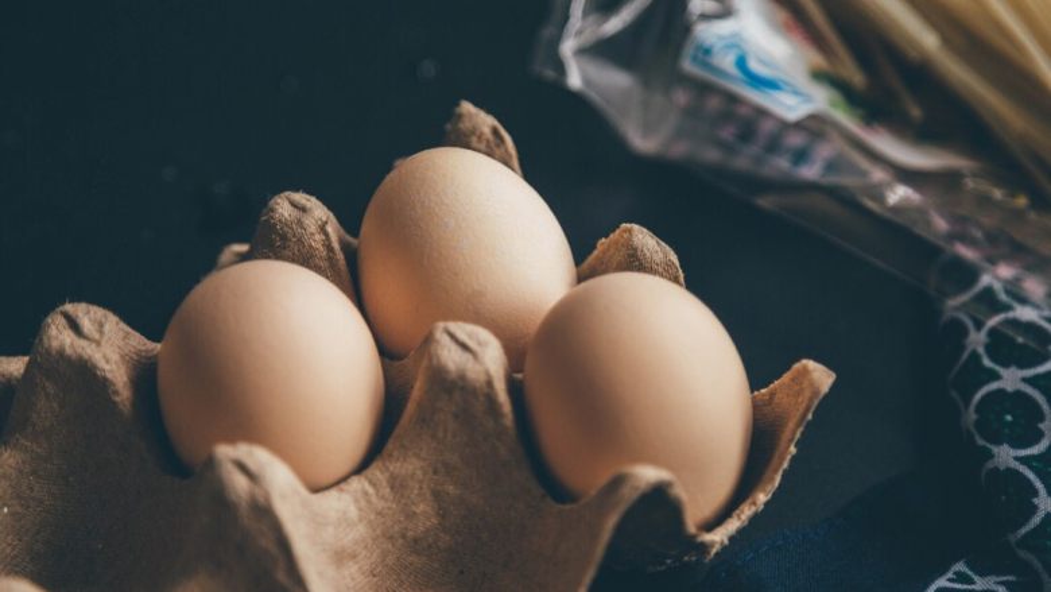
From this photo, how wide is the egg at <639, 391>?
Options: 1.1 inches | 1.7 inches
1.7 inches
So how far away from us is the egg at <639, 391> in this picture?
Options: 11.3 inches | 5.5 inches | 23.5 inches
11.3 inches
